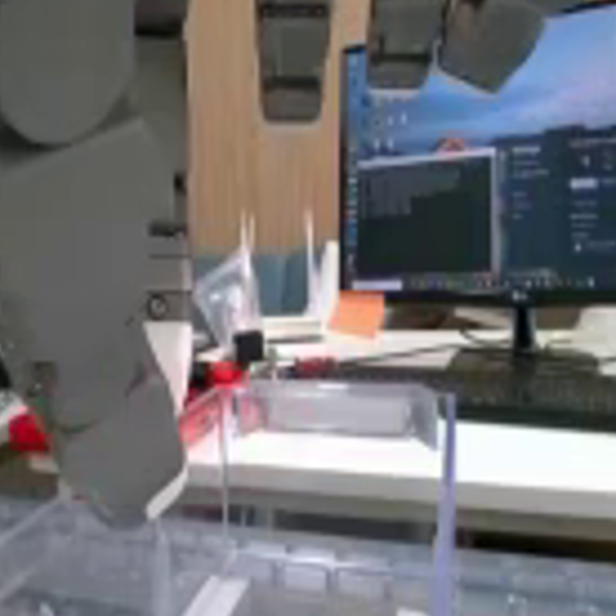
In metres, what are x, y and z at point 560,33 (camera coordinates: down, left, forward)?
(-0.294, -0.356, 0.888)

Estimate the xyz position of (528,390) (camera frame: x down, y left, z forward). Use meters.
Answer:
(0.075, -0.265, 0.764)

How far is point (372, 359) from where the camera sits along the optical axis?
1.039m

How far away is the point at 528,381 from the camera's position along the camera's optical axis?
0.795 meters

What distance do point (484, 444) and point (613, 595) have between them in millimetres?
404

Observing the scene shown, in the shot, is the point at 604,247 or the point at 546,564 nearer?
the point at 546,564

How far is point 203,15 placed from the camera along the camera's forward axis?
9.130 ft

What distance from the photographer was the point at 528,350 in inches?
37.68

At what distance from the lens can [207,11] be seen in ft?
9.104

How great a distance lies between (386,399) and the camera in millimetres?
257

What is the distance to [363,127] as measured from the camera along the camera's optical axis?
98.8 centimetres

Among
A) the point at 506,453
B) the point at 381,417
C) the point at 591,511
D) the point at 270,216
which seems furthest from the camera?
the point at 270,216

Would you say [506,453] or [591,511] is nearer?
[591,511]

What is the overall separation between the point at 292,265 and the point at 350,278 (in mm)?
1418

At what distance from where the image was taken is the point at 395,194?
965 mm

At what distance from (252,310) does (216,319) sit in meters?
0.081

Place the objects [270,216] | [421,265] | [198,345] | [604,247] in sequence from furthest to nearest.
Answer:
[270,216] → [198,345] → [421,265] → [604,247]

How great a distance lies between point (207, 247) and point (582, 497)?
95.19 inches

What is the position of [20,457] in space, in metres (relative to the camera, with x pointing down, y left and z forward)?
(0.152, 0.388, 0.797)

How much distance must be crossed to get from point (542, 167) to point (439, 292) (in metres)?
0.194

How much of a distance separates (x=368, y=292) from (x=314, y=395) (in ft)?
2.349

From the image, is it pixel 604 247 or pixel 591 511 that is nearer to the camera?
pixel 591 511

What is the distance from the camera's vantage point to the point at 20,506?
331 millimetres
